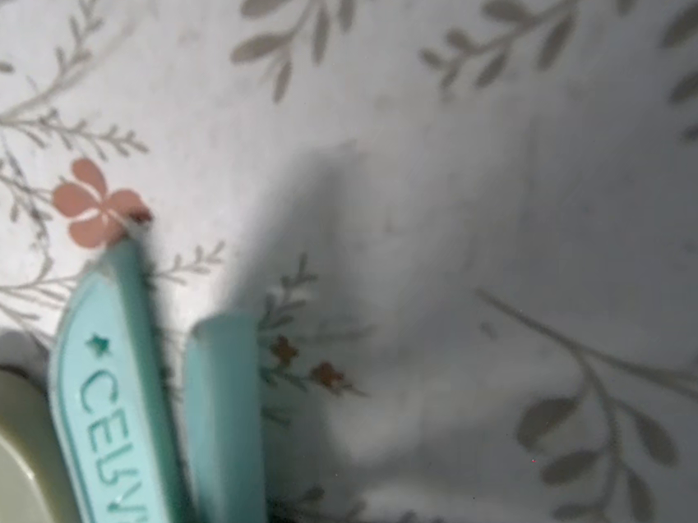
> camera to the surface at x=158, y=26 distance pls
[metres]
0.061 metres.
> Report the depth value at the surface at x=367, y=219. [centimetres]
6.8 centimetres.
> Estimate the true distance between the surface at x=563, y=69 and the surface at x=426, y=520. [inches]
2.4 inches.
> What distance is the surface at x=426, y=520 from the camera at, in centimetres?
8.7 centimetres.
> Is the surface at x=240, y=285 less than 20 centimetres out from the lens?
Yes.
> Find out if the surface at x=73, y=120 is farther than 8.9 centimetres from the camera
No.
